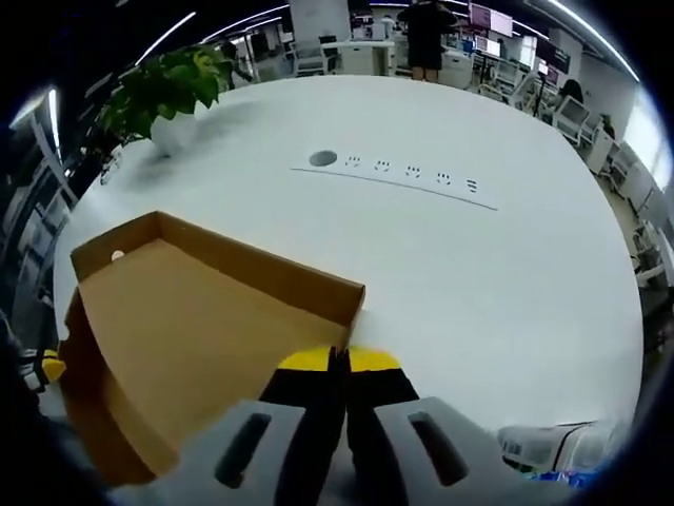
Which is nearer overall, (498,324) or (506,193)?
(498,324)

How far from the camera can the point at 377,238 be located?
0.719ft

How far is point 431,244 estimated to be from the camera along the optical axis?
20.9cm

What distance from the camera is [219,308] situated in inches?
6.48

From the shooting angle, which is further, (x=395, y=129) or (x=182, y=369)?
(x=395, y=129)

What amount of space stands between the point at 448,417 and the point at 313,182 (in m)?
0.276

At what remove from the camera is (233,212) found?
265 mm

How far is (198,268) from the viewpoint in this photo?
0.196m

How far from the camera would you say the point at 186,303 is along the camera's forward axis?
0.538 ft

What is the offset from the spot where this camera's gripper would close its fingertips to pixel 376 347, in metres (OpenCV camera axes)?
(0.019, 0.022, 0.034)

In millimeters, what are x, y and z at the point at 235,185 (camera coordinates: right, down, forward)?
(-154, -96, 299)

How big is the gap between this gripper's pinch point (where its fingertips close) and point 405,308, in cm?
6.8

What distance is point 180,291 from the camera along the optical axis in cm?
17.2

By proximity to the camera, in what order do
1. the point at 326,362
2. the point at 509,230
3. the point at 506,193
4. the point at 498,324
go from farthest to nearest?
the point at 506,193, the point at 509,230, the point at 498,324, the point at 326,362

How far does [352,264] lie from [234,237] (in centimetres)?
14.2

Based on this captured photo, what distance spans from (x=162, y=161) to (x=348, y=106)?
51.1 cm

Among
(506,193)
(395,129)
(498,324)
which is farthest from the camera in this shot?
(395,129)

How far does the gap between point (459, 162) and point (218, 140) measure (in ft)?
1.626

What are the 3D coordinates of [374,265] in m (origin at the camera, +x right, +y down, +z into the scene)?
(0.034, 0.015, 0.203)

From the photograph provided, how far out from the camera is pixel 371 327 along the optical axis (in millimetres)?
171

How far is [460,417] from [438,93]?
2.343 feet

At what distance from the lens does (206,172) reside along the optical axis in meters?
0.338

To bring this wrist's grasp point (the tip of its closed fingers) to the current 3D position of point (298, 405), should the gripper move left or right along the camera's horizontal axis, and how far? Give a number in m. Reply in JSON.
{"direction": "left", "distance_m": 0.025}

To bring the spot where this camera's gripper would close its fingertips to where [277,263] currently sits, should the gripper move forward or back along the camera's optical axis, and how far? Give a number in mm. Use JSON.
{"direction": "forward", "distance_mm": 30}

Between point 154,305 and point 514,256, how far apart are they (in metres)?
0.377

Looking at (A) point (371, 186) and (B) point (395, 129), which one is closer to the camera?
(A) point (371, 186)

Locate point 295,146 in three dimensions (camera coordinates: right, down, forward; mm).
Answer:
(-71, -173, 339)
